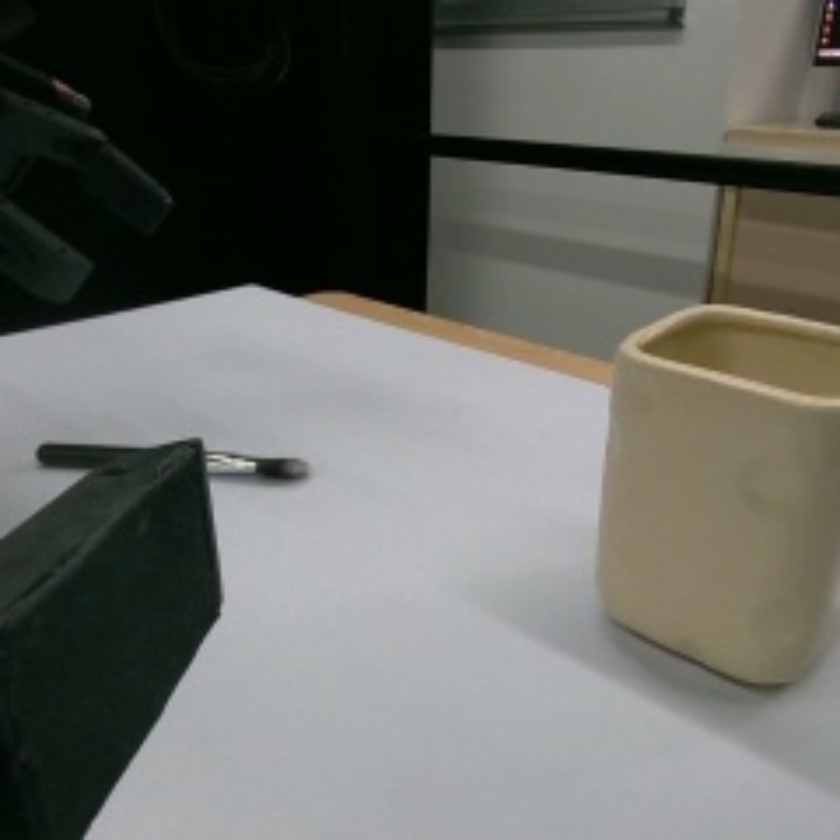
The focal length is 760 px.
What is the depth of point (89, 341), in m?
0.576
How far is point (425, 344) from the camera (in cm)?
58.5
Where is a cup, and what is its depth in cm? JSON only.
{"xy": [757, 393], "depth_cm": 21.4}
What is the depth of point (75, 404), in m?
0.463
